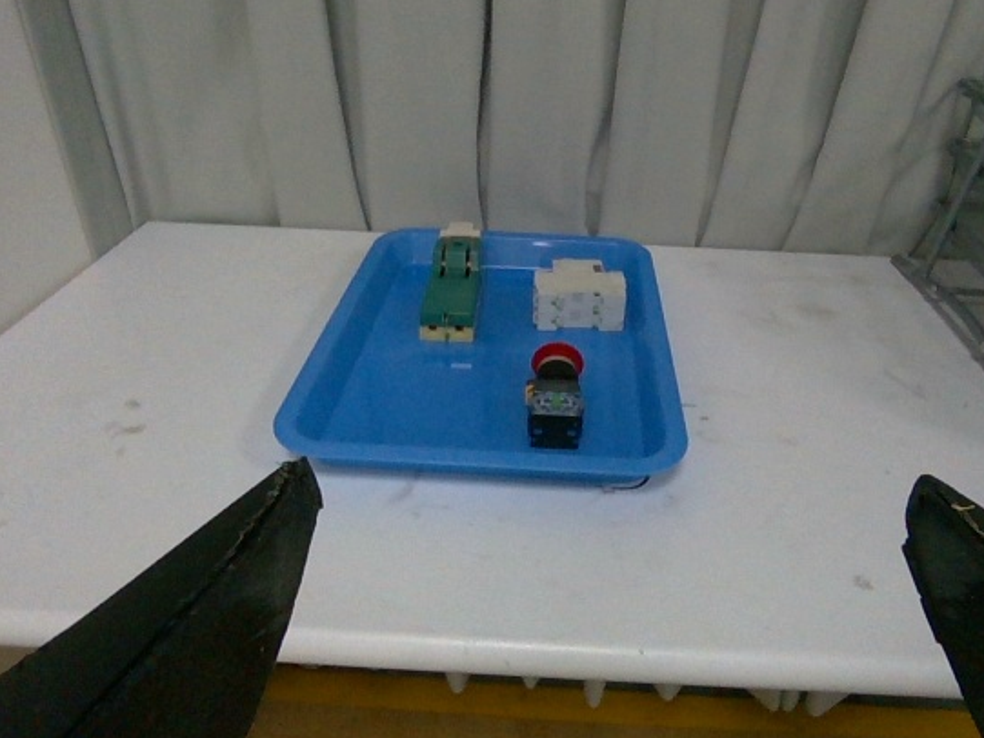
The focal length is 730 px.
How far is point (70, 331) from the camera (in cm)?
59.1
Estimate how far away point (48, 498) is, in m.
0.43
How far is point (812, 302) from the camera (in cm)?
66.4
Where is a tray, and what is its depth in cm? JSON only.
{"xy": [381, 393], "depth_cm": 53.0}
